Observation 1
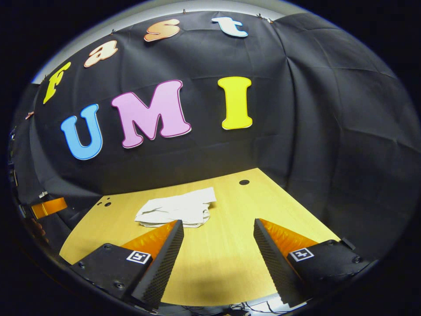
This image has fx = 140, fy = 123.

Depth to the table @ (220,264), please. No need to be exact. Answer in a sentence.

The table @ (220,264) has a depth from the camera of 11 in.

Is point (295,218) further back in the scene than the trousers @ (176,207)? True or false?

False

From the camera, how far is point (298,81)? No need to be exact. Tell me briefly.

In camera coordinates, point (298,81) has a depth of 23 in.

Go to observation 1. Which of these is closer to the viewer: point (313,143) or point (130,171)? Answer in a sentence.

Point (313,143) and point (130,171) differ in depth, and the closer of them is point (313,143).

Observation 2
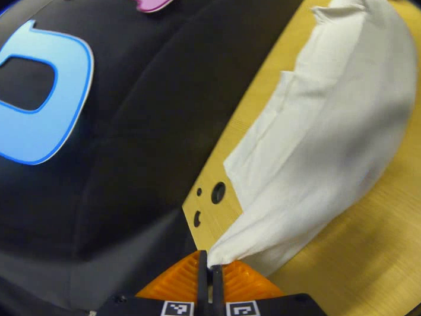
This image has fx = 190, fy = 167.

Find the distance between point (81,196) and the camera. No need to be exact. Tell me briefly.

Point (81,196) is at a depth of 14 in.

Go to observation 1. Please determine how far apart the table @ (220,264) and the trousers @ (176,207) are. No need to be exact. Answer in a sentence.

Going straight from the table @ (220,264) to the trousers @ (176,207) covers 13 in.

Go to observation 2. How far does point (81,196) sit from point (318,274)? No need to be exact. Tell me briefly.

The distance separating point (318,274) and point (81,196) is roughly 19 in.

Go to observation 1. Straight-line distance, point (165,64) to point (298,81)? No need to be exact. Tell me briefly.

The Euclidean distance from point (165,64) to point (298,81) measures 29 in.

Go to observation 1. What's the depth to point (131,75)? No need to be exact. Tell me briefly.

Measured from the camera, point (131,75) is 19 in away.

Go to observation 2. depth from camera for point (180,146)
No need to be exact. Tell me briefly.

Point (180,146) appears at a camera distance of 19 in.

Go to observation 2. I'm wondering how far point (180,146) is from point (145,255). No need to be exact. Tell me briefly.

The estimated distance from point (180,146) to point (145,255) is 15 in.

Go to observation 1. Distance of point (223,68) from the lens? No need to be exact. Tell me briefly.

The picture puts point (223,68) at a depth of 22 in.

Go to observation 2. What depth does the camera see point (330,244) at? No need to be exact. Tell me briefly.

In camera coordinates, point (330,244) has a depth of 7 in.

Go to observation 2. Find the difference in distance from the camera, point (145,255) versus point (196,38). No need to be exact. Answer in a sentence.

With point (196,38) set to zero depth, point (145,255) sits at 6 in.

